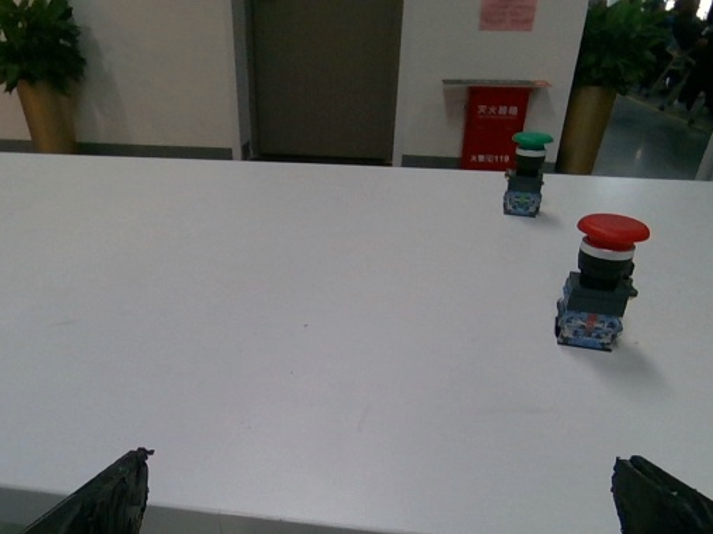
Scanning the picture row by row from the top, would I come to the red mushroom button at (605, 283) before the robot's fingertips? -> Yes.
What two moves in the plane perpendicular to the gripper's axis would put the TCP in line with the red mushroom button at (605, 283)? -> The gripper should go 14.5cm to the right and 5.5cm down.
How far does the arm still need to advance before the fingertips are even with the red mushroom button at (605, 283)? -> It's 20.9cm.
